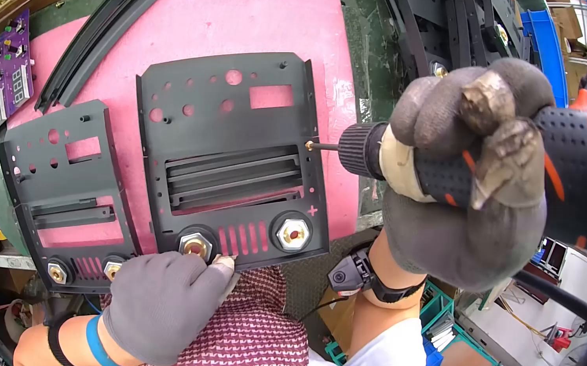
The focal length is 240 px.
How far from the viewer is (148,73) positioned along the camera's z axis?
6.47 inches

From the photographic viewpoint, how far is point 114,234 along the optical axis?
0.189 meters

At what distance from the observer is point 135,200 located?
0.628 ft

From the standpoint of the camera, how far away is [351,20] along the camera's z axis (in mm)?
217

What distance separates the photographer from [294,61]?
0.204m

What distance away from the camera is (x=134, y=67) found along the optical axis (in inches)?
6.29

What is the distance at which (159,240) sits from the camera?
182 mm

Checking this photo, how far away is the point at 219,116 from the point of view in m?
0.195
